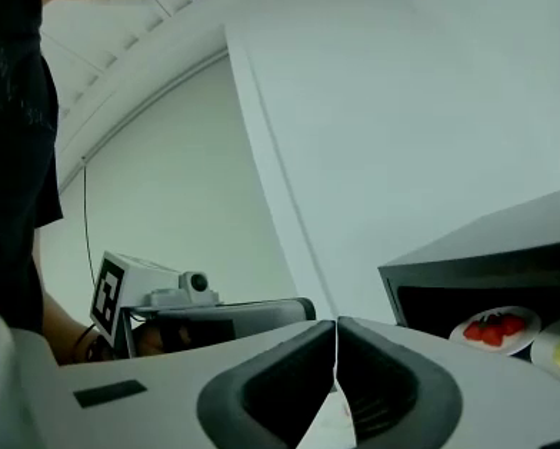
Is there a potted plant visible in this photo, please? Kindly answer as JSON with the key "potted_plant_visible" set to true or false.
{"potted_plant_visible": false}
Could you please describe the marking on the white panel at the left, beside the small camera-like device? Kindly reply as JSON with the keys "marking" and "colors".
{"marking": "a blocky square pattern, like a fiducial marker", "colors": ["black", "white"]}
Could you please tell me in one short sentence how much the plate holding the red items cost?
I'm sorry, but I can't tell the plate's price from this photo.
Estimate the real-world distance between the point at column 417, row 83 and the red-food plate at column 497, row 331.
920 mm
